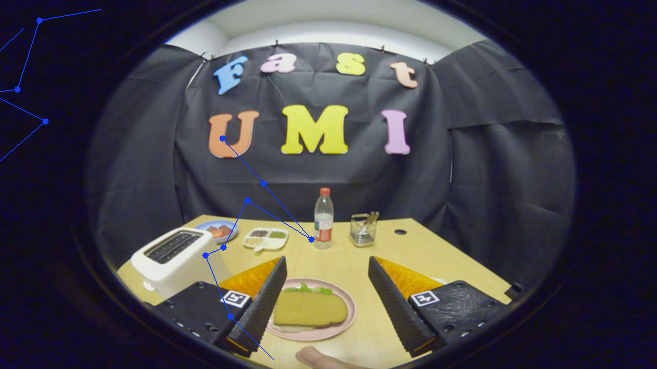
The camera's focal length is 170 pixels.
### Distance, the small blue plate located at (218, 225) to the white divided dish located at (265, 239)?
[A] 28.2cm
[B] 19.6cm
[A]

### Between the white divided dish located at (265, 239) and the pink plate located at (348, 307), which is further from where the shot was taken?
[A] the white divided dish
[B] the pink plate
[A]

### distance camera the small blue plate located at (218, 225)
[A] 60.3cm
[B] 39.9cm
[A]

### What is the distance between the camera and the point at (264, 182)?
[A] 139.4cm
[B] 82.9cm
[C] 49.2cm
[B]

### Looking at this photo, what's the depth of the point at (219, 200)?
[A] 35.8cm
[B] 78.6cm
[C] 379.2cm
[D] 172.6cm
[B]

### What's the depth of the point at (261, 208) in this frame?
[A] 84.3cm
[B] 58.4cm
[A]

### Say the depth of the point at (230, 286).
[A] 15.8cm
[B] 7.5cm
[B]

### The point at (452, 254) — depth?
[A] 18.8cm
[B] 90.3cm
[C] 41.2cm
[C]

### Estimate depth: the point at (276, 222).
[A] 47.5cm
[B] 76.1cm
[B]

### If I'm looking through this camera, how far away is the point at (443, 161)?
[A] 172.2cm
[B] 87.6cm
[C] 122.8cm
[B]

